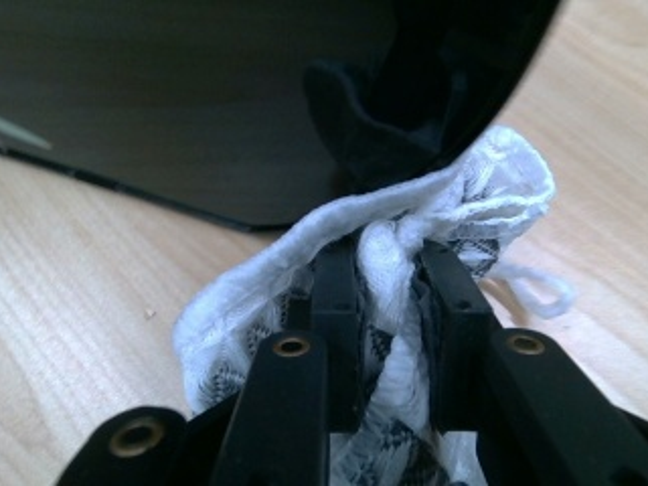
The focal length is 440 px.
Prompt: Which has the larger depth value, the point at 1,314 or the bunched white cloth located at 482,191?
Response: It would be the point at 1,314.

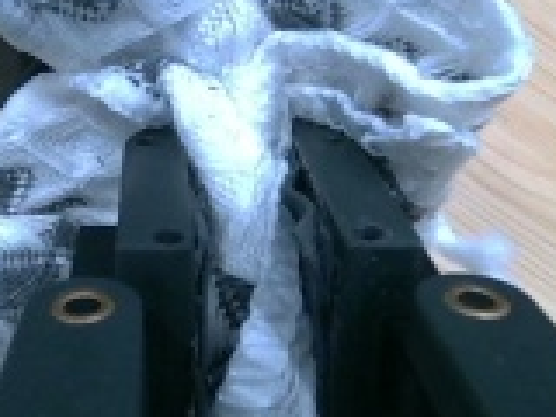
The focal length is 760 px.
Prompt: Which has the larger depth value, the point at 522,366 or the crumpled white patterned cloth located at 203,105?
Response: It would be the crumpled white patterned cloth located at 203,105.

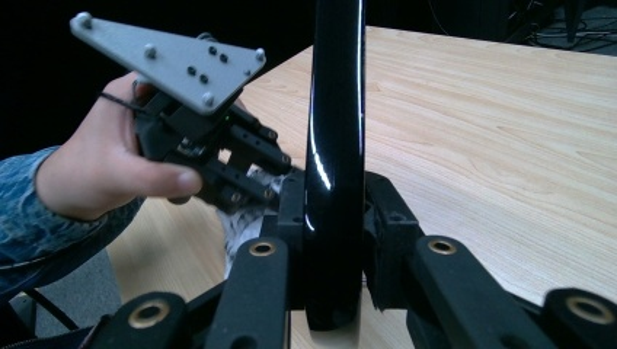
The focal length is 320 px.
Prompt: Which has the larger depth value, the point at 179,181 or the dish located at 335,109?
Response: It would be the point at 179,181.

